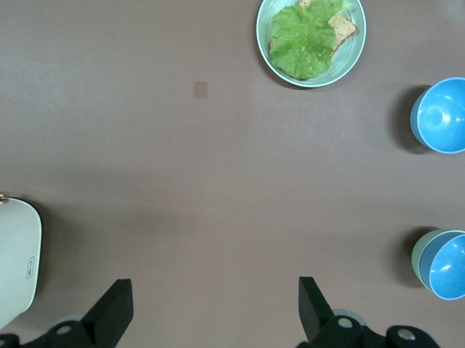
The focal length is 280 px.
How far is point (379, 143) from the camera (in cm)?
55.4
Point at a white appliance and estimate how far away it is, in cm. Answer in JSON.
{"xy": [19, 220], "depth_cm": 48.9}
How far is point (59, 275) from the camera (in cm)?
55.8
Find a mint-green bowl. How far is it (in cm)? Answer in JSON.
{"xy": [346, 57], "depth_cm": 52.1}
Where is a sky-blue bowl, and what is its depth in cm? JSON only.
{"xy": [438, 110], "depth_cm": 53.6}
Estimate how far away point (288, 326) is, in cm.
59.6
